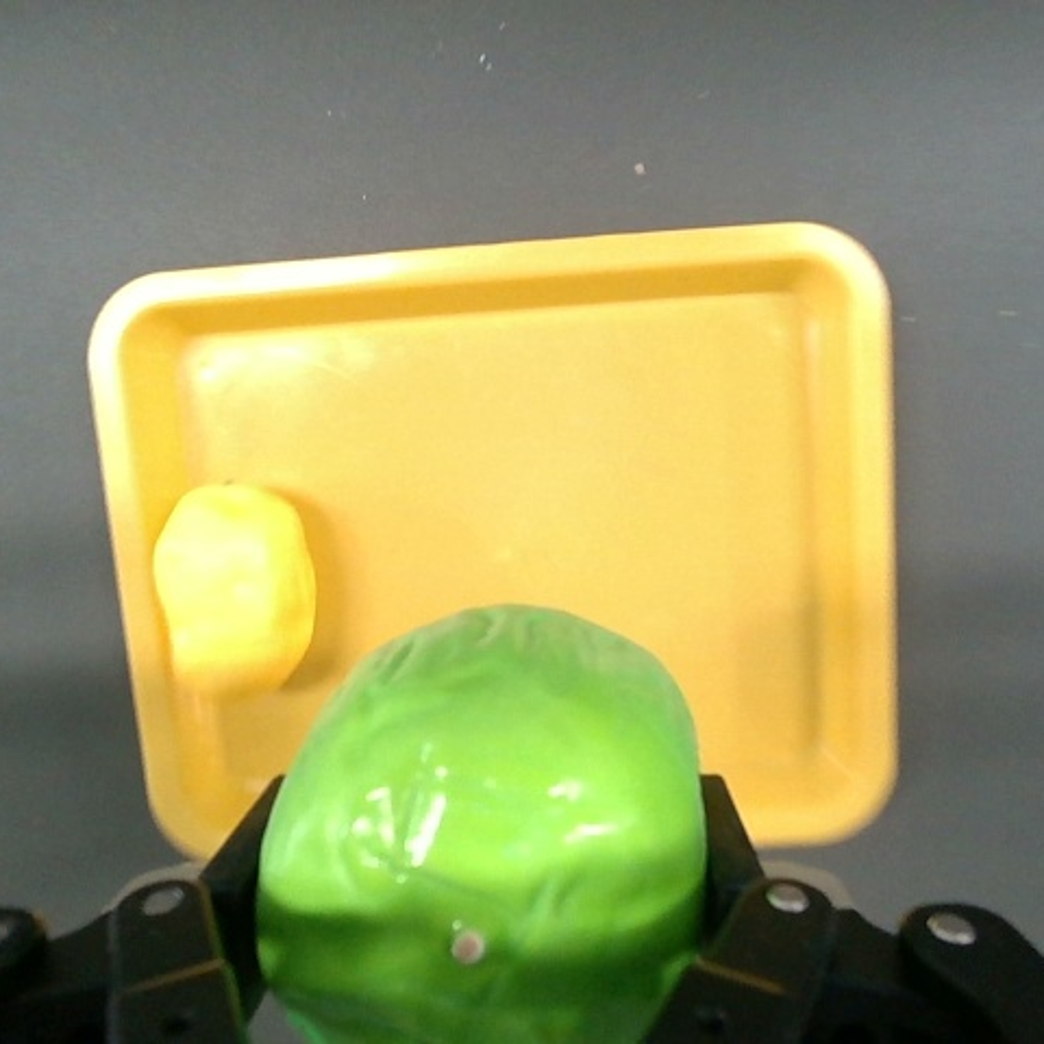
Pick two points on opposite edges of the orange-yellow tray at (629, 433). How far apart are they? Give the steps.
Real size ≈ 32.9 cm
Opposite edges: (116, 551), (892, 531)
Apparent size = √((892 - 116)² + (551 - 531)²) = 776 px
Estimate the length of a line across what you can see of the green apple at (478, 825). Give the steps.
Real size ≈ 6.3 cm
Opposite edges: (268, 825), (703, 825)
Apparent size = 703 - 268 = 435 px
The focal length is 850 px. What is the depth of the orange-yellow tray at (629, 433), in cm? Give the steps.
Distance from the camera = focal length · real size / apparent size = 850 · 32.9 / 776 = 36.0 cm
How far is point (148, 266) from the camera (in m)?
0.37
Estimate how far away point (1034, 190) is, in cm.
35.4
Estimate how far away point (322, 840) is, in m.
0.11
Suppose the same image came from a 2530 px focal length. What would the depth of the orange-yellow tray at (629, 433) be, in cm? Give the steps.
Distance from the camera = focal length · real size / apparent size = 2530 · 32.9 / 776 = 107.3 cm
